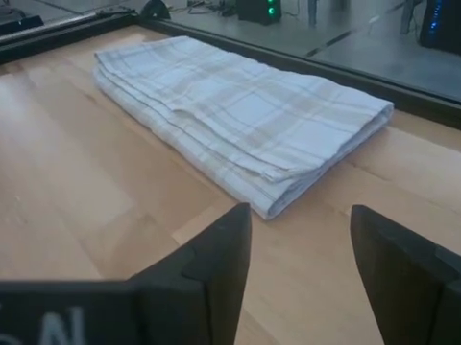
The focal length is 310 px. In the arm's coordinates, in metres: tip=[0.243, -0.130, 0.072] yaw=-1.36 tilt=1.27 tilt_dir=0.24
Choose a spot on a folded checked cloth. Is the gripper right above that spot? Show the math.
Folded checked cloth: at (246, 114)
Spot straight below the gripper: (310, 335)
Gap right in the picture ~ -0.041 m
Gap up in the picture ~ 0.188 m
Picture right, in the arm's axes = (cos(yaw), sin(yaw)) = (cos(-1.36), sin(-1.36)) = (0.209, -0.978)
Picture up, in the arm's axes = (-sin(yaw), cos(yaw)) = (0.978, 0.209)
Move = gap right * picture right + gap up * picture up = -0.041 * (0.209, -0.978) + 0.188 * (0.978, 0.209) = (0.175, 0.079) m
Target = tip + move = (0.243, -0.130) + (0.175, 0.079) = (0.418, -0.051) m
Distance to move = sqrt(0.175**2 + 0.079**2) = 0.192 m
Lined up (within 0.02 m)? 0.192 >= 0.02, so no
